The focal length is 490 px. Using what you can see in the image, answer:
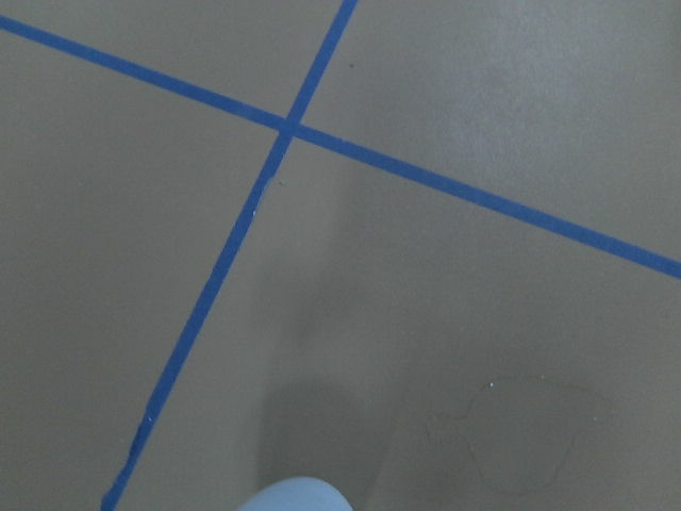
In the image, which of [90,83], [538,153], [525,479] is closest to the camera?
[525,479]

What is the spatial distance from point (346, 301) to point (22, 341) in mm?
209

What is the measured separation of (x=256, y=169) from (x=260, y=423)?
0.16m

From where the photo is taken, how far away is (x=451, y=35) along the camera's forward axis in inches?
13.16

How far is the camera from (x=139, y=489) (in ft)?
0.97

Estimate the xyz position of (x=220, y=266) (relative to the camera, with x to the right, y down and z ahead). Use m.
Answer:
(-0.077, 0.008, 0.315)

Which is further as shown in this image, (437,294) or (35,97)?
(35,97)

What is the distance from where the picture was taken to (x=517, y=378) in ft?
0.96

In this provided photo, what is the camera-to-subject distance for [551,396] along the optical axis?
290 mm

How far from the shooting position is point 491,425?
11.40 inches

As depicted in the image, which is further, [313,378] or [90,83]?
[90,83]

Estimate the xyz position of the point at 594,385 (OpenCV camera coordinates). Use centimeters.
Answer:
(15.0, 7.8, 29.0)

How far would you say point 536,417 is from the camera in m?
0.29

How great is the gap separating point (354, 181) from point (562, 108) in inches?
5.67

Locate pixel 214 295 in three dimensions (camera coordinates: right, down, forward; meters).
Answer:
(-0.080, 0.026, 0.312)

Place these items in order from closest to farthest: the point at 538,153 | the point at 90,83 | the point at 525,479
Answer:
the point at 525,479
the point at 538,153
the point at 90,83

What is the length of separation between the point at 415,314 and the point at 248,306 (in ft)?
0.34

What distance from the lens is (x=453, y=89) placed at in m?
0.33

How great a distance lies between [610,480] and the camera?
281mm

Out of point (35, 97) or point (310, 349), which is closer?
point (310, 349)

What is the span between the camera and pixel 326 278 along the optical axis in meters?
0.31

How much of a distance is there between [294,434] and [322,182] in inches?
6.24

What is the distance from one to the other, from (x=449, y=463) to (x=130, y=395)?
0.20m
